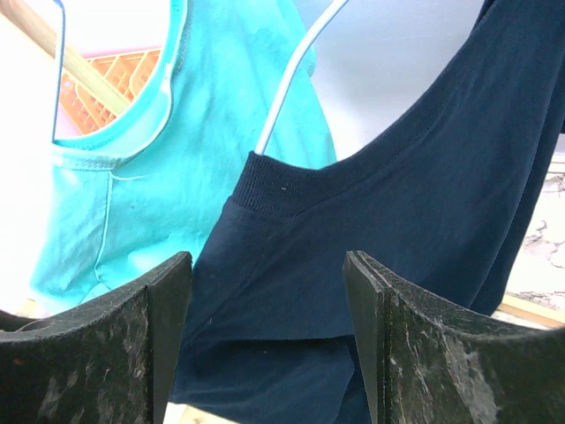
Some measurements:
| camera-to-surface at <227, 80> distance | 35.8 cm |
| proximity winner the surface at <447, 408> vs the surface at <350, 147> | the surface at <447, 408> |
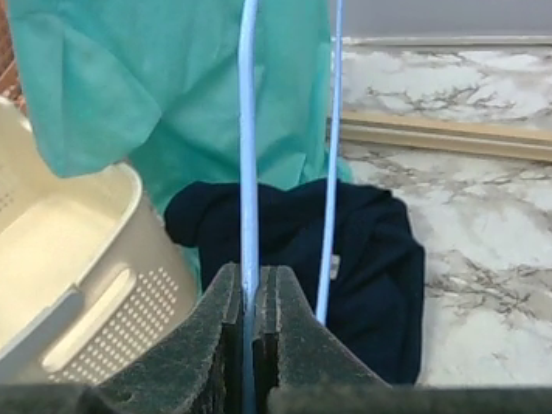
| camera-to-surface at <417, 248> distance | 62.8 cm |
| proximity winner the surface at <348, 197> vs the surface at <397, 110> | the surface at <348, 197> |
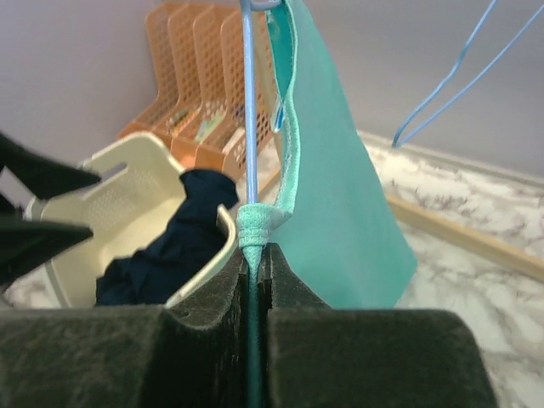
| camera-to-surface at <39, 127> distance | 72.4 cm |
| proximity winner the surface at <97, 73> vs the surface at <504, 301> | the surface at <504, 301> |
